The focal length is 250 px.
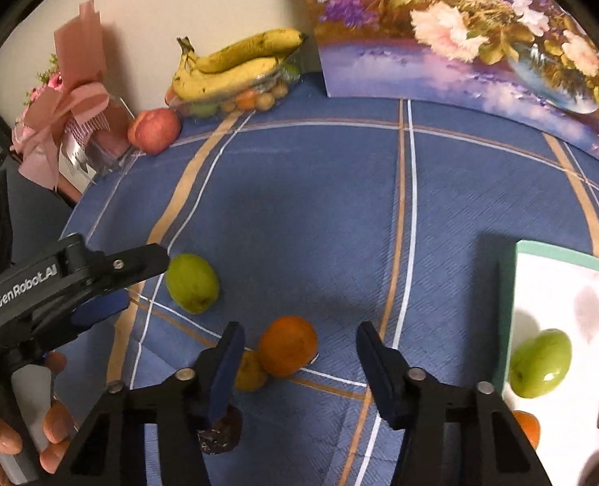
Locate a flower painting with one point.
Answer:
(480, 56)

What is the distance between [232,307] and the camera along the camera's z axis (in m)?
0.17

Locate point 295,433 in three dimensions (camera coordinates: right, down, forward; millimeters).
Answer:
(-2, 113, 116)

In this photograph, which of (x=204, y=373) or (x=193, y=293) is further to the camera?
(x=193, y=293)

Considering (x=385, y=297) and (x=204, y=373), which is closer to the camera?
(x=204, y=373)

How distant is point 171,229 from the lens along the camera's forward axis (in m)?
0.23

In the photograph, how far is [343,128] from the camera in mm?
228

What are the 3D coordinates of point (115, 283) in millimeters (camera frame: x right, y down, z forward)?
(-92, 18, 97)

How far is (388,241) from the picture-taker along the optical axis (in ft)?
0.52

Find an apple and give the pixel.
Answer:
(154, 130)

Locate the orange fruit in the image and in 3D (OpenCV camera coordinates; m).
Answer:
(288, 346), at (-0.006, 0.053, 0.118)

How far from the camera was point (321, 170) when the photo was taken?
0.676 feet

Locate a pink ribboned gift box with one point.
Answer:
(78, 120)

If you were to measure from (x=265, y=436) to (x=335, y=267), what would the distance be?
122mm

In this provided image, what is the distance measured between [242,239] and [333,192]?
3.20 inches

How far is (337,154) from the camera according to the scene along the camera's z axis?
0.692ft

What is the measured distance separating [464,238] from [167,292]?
0.24 metres

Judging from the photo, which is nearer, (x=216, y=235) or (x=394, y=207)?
(x=394, y=207)

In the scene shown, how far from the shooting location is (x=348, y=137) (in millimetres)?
220

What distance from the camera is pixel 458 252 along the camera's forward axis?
0.14 meters

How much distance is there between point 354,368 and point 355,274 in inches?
2.32
